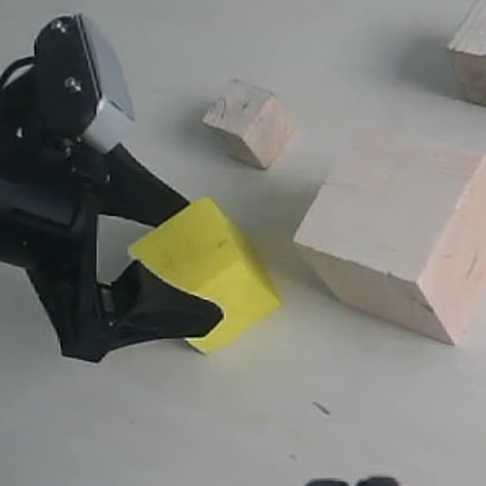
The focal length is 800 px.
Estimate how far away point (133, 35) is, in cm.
68.8
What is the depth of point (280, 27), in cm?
62.6
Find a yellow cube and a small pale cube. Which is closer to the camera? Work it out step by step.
Yellow cube: pixel (198, 249), depth ≈ 47.8 cm
Small pale cube: pixel (252, 125), depth ≈ 54.2 cm
Comparison: 47.8 < 54.2
Closer to the camera: yellow cube
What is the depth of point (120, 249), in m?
0.584
